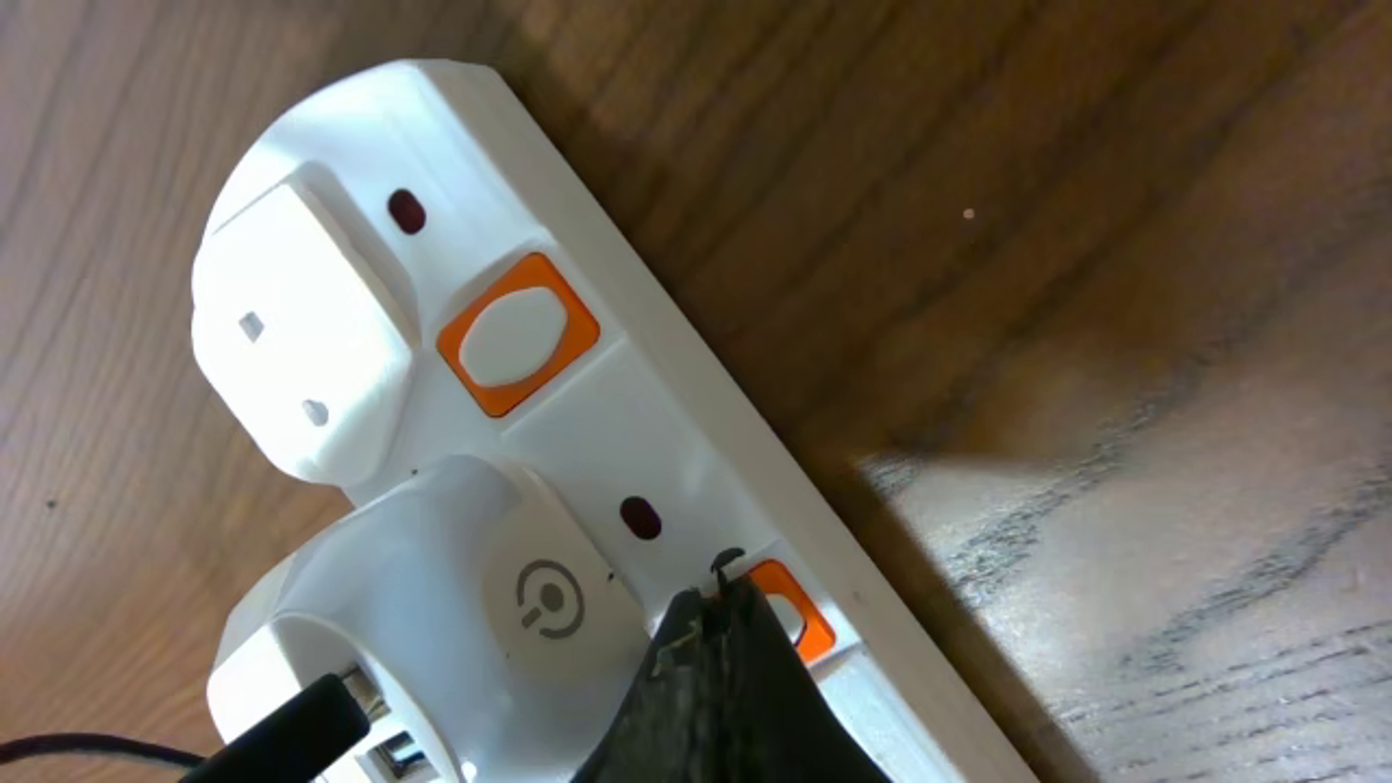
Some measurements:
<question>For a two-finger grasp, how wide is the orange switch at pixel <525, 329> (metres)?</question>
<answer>0.015</answer>
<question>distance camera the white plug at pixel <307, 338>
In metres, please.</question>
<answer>0.111</answer>
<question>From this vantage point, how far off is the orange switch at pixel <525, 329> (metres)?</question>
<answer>0.100</answer>
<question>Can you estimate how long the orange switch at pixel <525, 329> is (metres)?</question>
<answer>0.021</answer>
